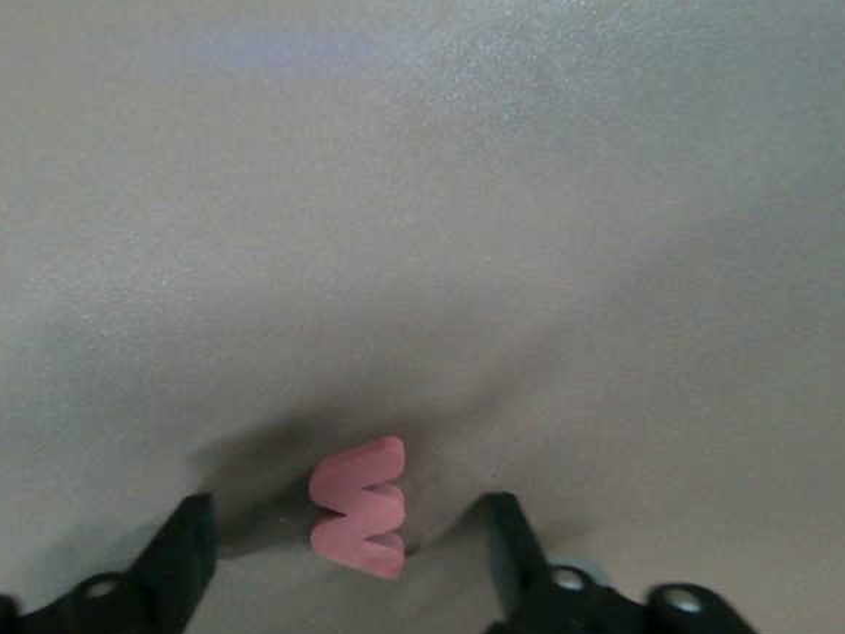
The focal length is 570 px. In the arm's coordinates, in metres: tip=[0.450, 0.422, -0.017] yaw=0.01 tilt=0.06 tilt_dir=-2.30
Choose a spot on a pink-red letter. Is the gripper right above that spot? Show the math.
Pink-red letter: at (362, 508)
Spot straight below the gripper: (351, 510)
Offset right in the picture ≈ 0.005 m
Offset up in the picture ≈ 0.012 m
Picture right, in the arm's axes = (cos(yaw), sin(yaw)) = (cos(0.01), sin(0.01)) = (1.000, 0.010)
Picture up, in the arm's axes = (-sin(yaw), cos(yaw)) = (-0.010, 1.000)
Move = offset right × picture right + offset up × picture up = 0.005 × (1.000, 0.010) + 0.012 × (-0.010, 1.000) = (0.005, 0.012) m
Goal = tip + move = (0.450, 0.422) + (0.005, 0.012) = (0.455, 0.434) m
Length of the move = √(0.005² + 0.012²) = 0.013 m
Lined up (within 0.02 m)? 0.013 < 0.02, so yes
